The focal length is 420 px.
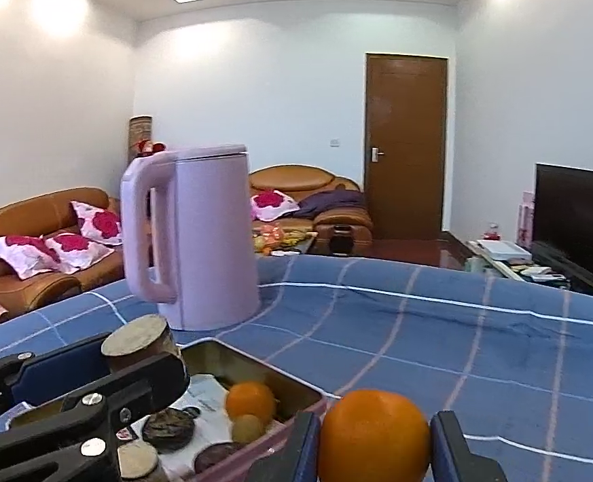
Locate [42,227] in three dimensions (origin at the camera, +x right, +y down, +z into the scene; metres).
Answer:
(-1.802, -0.177, 2.559)

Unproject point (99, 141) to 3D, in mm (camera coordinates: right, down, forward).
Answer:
(-2009, -1061, 3825)

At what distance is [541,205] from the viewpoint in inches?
73.89

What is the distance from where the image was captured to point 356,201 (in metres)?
3.74

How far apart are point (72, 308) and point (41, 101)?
10.897 ft

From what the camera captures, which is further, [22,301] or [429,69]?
[429,69]

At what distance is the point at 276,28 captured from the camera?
417.6cm

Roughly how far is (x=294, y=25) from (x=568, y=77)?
3149mm

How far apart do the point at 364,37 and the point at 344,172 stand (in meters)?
1.53

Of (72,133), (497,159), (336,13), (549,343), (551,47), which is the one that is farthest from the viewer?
(336,13)

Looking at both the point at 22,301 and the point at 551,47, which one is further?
the point at 551,47

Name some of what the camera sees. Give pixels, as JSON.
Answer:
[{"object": "kiwi", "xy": [248, 428]}, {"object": "tray", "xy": [263, 459]}]

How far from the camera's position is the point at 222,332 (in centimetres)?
48.0

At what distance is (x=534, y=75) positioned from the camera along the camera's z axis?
7.173 ft

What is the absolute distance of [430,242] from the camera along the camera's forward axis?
13.933 ft

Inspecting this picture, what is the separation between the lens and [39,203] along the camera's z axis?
2598 millimetres

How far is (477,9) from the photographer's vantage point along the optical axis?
3.21 meters

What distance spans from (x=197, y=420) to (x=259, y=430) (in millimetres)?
71
